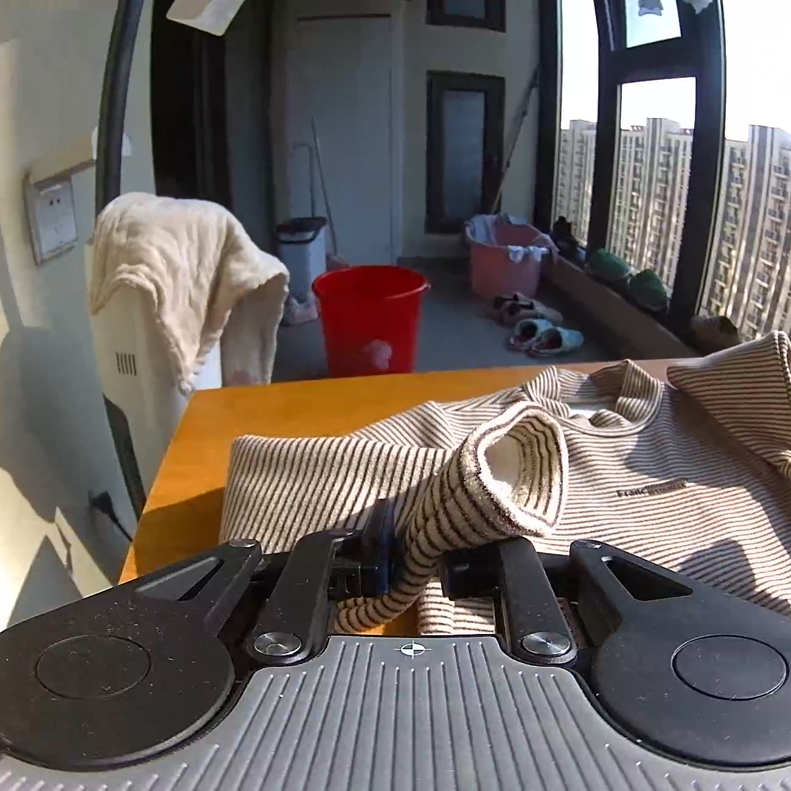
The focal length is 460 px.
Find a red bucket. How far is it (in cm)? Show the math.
Pixel: (367, 306)
Edge pixels: (322, 323), (418, 316)
Size in the image = √((418 - 322)² + (323 - 316)²) = 96 px
Real size ≈ 27.6 cm
Depth = focal length · real size / size in the image = 460 · 27.6 / 96 = 132.2 cm
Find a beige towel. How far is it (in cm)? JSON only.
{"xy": [188, 254], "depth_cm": 34.8}
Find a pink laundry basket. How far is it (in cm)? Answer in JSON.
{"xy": [499, 268], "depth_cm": 199.0}
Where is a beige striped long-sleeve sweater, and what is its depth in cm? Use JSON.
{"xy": [691, 473], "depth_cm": 24.7}
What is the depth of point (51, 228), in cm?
41.1
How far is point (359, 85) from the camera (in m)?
1.98
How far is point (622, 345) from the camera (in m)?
1.59
